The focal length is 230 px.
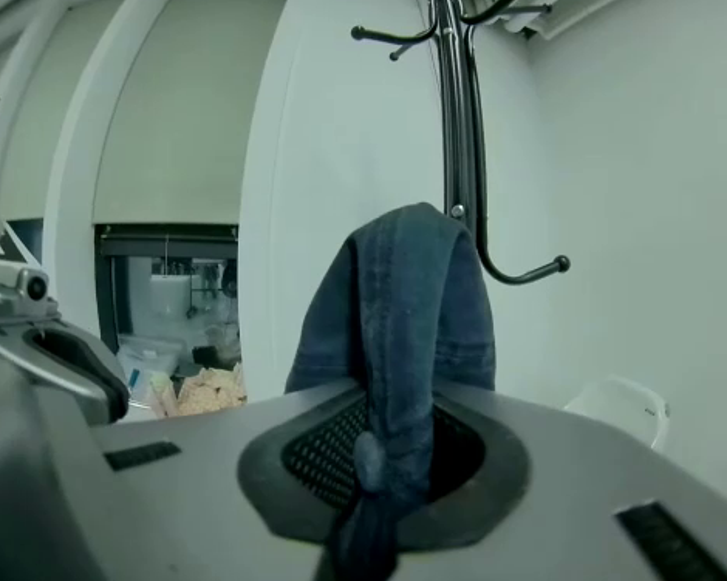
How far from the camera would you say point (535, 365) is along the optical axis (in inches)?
45.96

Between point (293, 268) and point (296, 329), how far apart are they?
210mm

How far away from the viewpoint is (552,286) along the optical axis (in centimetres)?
111.7

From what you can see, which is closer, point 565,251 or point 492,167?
point 492,167

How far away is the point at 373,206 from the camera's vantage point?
2.614 ft

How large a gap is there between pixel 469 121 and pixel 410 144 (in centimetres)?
71.1

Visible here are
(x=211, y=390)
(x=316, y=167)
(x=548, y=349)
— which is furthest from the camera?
(x=548, y=349)

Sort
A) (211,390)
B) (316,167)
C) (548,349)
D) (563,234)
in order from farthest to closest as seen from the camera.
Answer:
(548,349) > (563,234) > (211,390) > (316,167)

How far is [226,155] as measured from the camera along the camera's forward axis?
828 mm

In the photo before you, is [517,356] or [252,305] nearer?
[252,305]

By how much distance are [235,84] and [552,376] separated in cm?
234.3

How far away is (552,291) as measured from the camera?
44.26 inches

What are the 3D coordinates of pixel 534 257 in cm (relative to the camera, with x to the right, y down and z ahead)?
(92.3, -16.3, 106.4)

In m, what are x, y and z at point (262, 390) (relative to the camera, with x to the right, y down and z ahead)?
(-0.362, 0.358, 0.790)

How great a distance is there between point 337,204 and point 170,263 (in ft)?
2.64

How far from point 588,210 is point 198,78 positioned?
2.08m

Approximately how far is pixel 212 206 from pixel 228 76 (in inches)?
24.81

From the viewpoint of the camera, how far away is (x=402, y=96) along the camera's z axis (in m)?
0.75

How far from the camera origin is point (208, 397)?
2.696 feet

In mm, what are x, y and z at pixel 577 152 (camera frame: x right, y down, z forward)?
(1189, -749, 850)

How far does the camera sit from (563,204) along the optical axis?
3.325 feet

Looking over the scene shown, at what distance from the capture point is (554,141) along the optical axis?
973 millimetres
